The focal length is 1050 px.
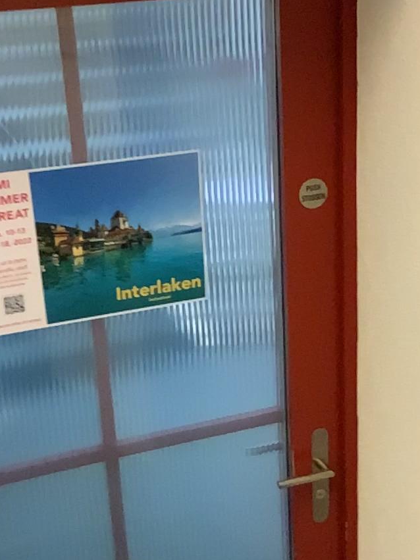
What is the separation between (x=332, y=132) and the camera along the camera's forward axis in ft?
6.51

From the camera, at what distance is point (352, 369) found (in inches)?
84.0

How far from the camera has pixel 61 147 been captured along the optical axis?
1.84m

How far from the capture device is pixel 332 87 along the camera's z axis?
195 cm

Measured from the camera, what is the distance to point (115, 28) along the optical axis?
179 cm

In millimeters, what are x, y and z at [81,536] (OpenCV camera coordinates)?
(-266, 532, 2169)

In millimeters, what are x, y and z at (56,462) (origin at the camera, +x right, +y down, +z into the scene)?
(-303, 362, 2082)

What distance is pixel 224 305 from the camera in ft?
6.81

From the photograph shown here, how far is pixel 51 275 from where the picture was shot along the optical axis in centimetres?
193

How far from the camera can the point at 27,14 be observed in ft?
5.66

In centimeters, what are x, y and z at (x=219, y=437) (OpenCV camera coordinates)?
(2, 33, 219)

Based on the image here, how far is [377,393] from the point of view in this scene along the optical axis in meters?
1.94
